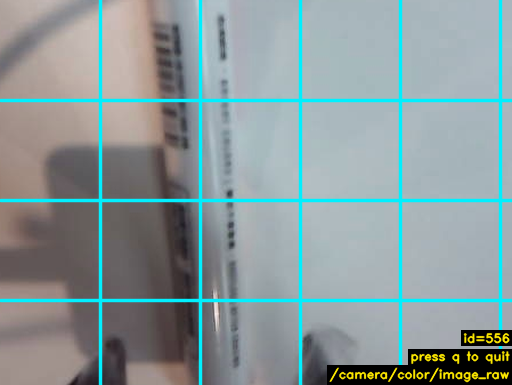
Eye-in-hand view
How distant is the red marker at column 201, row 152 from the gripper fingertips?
3.7 cm.
